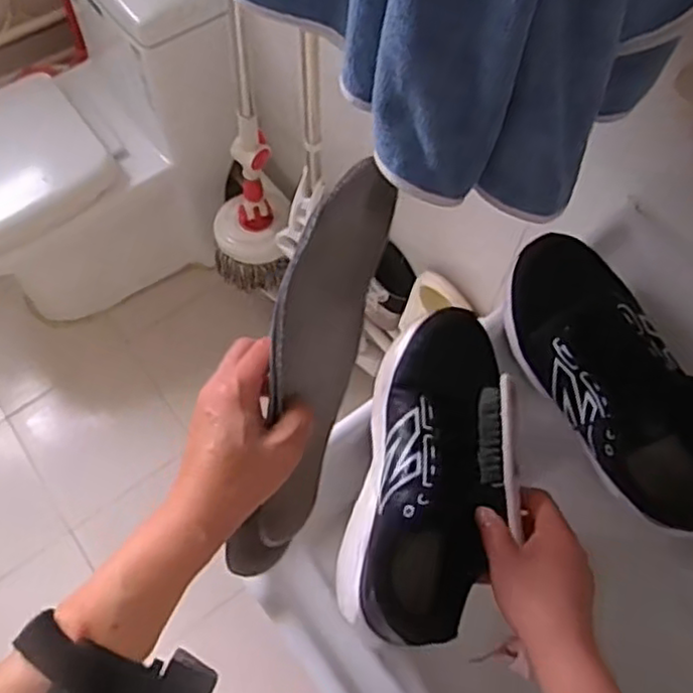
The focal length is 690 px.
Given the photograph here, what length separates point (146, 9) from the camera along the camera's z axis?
112.8cm

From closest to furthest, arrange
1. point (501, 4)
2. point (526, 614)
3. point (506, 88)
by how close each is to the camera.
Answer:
point (501, 4) → point (506, 88) → point (526, 614)

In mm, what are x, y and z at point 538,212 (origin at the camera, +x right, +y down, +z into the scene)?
(114, -80, 416)

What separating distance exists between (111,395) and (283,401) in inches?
55.99

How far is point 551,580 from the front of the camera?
459mm

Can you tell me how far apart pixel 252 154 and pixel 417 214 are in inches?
11.35

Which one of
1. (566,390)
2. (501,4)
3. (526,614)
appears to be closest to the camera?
(501,4)

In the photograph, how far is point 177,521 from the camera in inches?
14.89

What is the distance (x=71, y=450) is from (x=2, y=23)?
1.080 m

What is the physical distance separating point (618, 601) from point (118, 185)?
110.4 cm

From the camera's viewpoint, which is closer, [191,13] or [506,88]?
[506,88]

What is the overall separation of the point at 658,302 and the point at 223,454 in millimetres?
440

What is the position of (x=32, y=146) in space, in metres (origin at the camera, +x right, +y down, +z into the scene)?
(-0.671, -0.428, 1.431)

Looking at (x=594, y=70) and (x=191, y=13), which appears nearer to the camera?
(x=594, y=70)

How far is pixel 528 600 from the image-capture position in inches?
17.95

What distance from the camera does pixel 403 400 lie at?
1.852ft

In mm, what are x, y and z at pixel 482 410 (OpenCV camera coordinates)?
(104, 49, 535)

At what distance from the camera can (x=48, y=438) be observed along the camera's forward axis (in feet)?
5.137

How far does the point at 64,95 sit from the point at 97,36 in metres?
0.161

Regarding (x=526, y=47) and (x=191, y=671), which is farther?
(x=191, y=671)

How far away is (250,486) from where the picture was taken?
393mm

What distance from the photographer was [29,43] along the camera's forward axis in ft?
5.688

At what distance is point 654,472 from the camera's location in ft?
1.836
